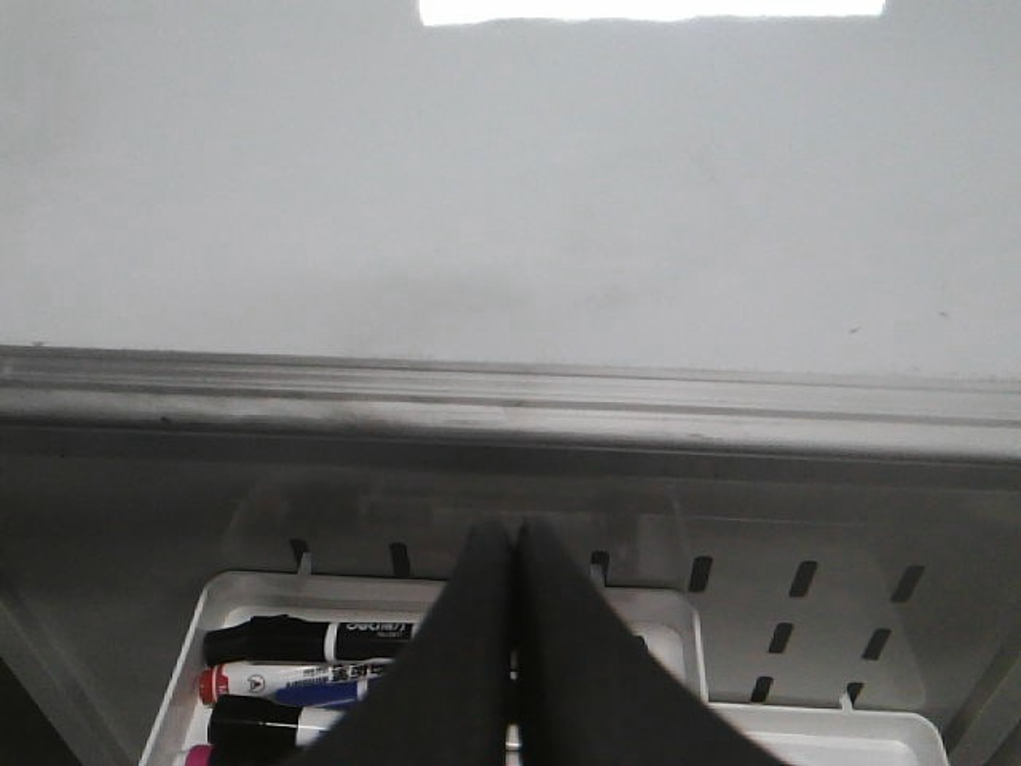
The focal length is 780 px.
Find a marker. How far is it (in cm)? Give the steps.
Pixel: (275, 639)
Endpoints: (308, 620), (309, 660)
Size in pixels = √((309 − 308)² + (660 − 620)²) = 40 px
Physical size ≈ 1.5 cm
Distance from the camera = focal length × physical size / size in pixels = 780 × 1.5 / 40 = 29.2 cm
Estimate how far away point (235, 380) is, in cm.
20.3
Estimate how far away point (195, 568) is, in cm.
32.7
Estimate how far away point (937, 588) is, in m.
0.30
